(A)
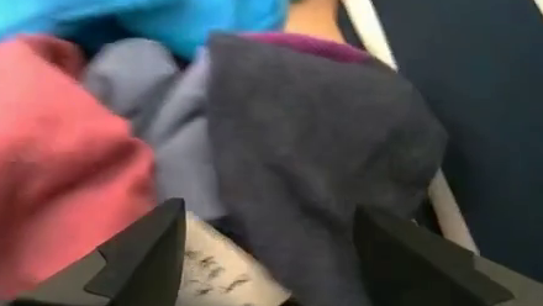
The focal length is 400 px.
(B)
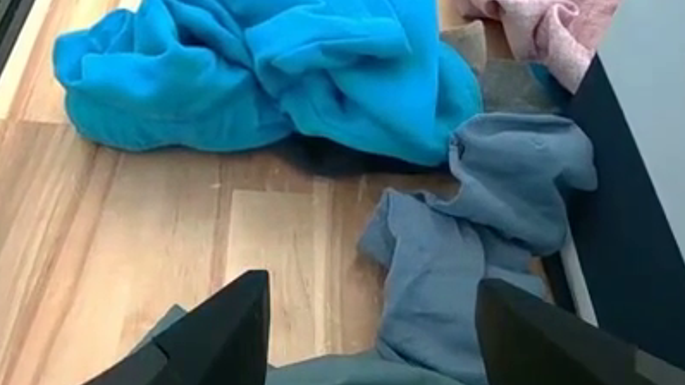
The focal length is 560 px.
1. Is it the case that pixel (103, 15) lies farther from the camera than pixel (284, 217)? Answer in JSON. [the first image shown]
{"value": true}
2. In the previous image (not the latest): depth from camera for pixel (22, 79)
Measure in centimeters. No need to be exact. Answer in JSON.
{"value_cm": 9}
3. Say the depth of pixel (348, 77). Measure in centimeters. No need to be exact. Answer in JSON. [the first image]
{"value_cm": 11}
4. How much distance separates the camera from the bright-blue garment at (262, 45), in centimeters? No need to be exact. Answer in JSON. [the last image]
{"value_cm": 26}
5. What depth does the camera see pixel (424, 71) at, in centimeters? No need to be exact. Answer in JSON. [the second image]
{"value_cm": 26}
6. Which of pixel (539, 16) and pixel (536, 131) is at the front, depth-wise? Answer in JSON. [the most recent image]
{"value": "pixel (536, 131)"}
